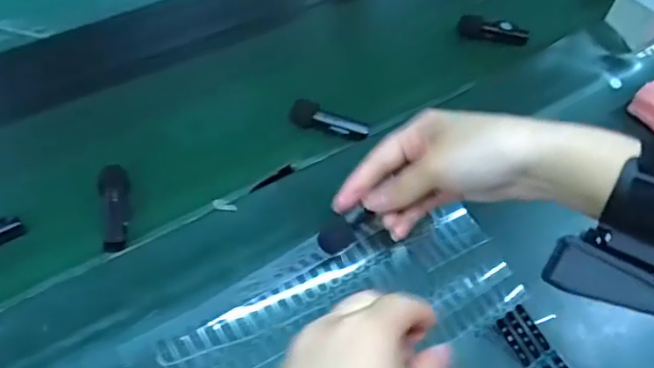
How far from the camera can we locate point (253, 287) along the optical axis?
1.142ft

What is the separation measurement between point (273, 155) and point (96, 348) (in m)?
0.191

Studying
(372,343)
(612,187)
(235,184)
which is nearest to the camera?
(372,343)

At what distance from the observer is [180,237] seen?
1.226 feet

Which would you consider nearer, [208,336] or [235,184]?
[208,336]

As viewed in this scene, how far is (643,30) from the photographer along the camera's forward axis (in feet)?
1.623

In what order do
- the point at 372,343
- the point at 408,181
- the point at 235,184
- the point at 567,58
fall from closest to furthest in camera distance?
the point at 372,343, the point at 408,181, the point at 235,184, the point at 567,58

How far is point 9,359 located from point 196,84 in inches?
11.47

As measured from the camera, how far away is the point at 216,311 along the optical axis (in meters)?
0.338

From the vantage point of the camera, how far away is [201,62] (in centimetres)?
56.5

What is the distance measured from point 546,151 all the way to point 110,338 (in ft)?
0.877

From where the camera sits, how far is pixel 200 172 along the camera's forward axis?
1.439ft

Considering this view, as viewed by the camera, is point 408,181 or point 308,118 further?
point 308,118

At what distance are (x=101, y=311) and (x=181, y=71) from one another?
286 millimetres

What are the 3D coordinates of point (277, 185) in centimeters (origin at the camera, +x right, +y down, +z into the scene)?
(-3.6, 0.1, 40.4)

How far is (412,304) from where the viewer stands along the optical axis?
0.236m

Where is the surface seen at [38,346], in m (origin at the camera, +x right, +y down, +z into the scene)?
(-0.169, 0.095, 0.326)

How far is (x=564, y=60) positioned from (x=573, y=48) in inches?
0.51

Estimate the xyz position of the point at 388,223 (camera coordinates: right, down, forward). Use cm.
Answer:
(3.8, 2.5, 34.5)

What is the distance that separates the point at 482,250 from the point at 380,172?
9.7cm

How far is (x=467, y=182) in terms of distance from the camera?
1.005ft

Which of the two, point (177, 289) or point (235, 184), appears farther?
point (235, 184)

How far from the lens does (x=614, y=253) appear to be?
289mm
